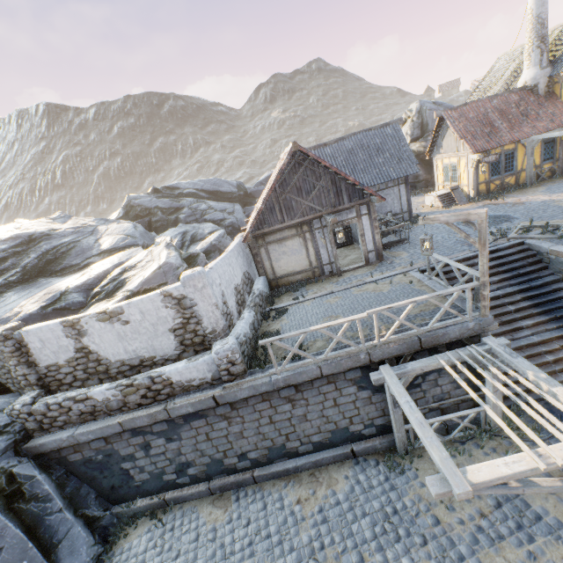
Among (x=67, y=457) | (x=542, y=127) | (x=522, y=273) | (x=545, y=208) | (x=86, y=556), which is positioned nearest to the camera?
(x=86, y=556)

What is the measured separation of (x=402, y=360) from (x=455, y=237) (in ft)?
28.0

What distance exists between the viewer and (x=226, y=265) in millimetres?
10289

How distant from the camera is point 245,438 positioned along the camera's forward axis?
28.2 ft

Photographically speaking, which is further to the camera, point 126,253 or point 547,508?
point 126,253

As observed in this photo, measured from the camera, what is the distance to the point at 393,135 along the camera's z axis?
56.7 feet

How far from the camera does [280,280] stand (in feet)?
44.2

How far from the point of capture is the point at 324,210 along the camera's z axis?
12164 mm

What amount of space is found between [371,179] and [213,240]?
11448 millimetres

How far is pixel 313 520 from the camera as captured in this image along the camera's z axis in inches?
292

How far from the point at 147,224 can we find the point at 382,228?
2122 cm

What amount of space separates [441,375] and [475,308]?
2.20 meters

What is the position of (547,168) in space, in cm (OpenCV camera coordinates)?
(1671, -710, 1767)

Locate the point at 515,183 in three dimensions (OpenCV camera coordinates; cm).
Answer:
(1507, -630, 1809)

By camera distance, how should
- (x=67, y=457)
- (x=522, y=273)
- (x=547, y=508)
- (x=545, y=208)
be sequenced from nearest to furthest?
1. (x=547, y=508)
2. (x=67, y=457)
3. (x=522, y=273)
4. (x=545, y=208)

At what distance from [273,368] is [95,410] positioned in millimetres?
5452

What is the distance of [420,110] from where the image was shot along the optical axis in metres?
24.9

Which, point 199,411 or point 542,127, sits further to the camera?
point 542,127

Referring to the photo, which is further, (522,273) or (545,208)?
(545,208)

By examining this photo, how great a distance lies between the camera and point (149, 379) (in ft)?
26.8

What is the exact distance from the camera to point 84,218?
891 inches

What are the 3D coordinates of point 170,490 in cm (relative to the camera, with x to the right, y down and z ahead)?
(-352, 660, 890)

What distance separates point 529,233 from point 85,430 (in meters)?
17.5
